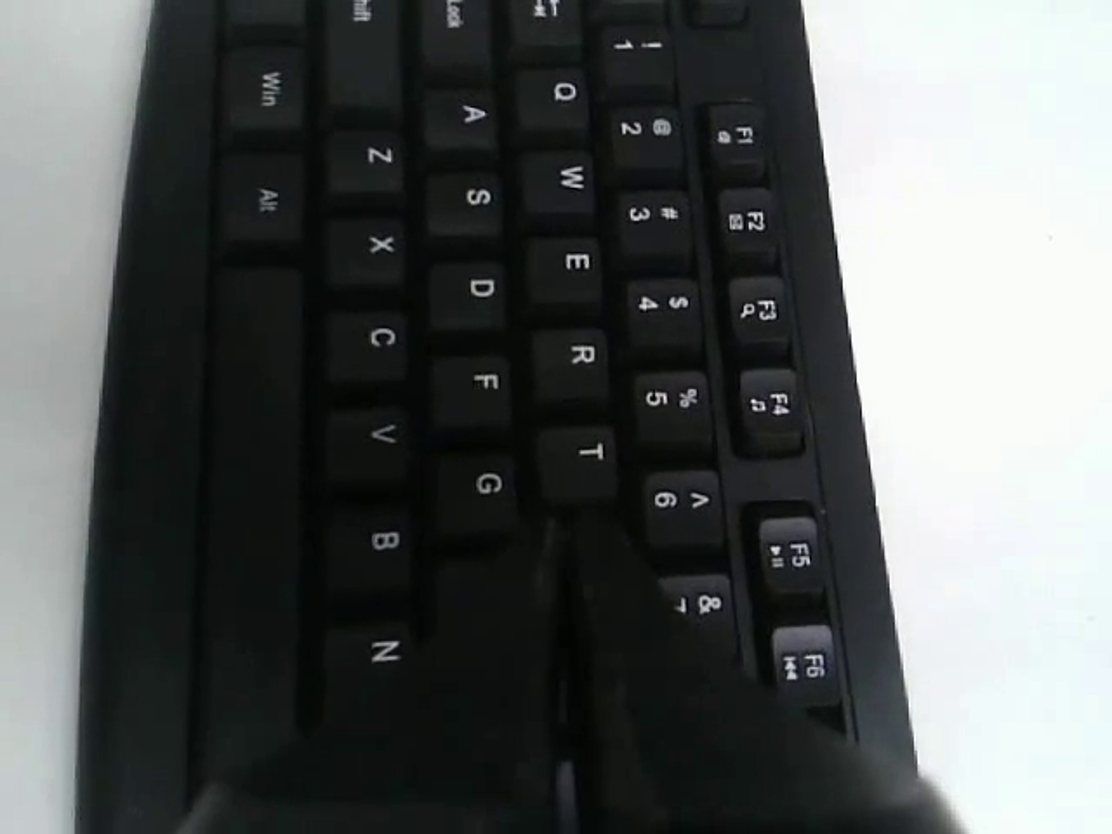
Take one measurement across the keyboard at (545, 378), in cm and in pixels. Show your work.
Actual size ≈ 14.4 cm
Edge pixels: (101, 421), (850, 350)
Size in the image = √((850 − 101)² + (421 − 350)²) = 752 px
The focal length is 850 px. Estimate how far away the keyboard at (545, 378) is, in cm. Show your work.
Distance = focal length × actual size / size in the image = 850 × 14.4 / 752 = 16.3 cm
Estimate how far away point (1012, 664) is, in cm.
17.9
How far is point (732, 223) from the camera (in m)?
0.17
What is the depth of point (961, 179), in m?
0.21
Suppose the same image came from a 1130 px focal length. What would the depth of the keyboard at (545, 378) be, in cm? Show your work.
Distance = focal length × actual size / size in the image = 1130 × 14.4 / 752 = 21.6 cm
